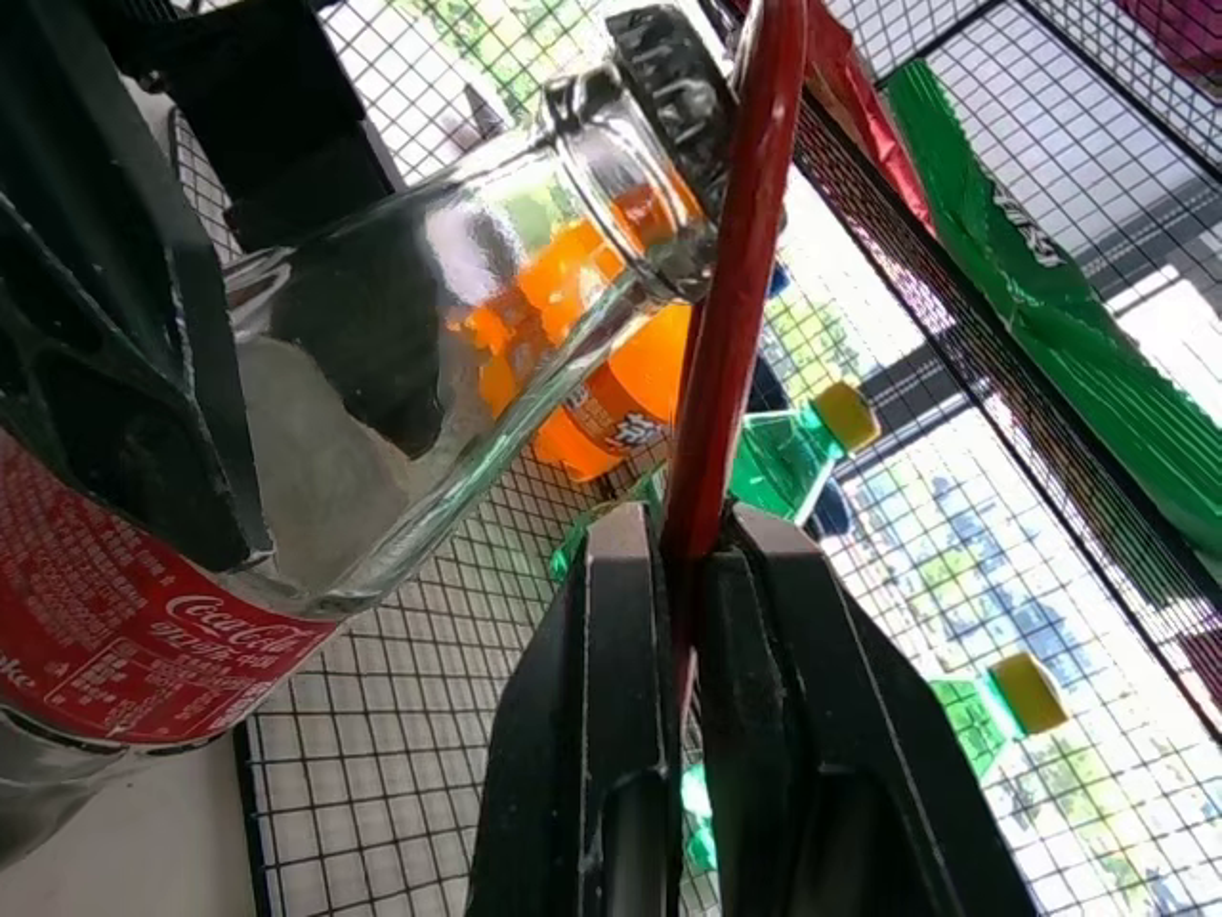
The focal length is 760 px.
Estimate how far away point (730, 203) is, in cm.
7.4
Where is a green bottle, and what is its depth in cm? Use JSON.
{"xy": [795, 430], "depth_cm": 33.5}
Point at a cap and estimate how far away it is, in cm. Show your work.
Location: (1028, 688)
Edges: (1009, 705), (1052, 680)
Size in the image = √((1052 - 1009)² + (705 - 680)²) = 50 px
Real size ≈ 2.0 cm
Depth = focal length × real size / size in the image = 760 × 2.0 / 50 = 30.4 cm
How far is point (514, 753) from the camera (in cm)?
6.2
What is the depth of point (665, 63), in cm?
8.6
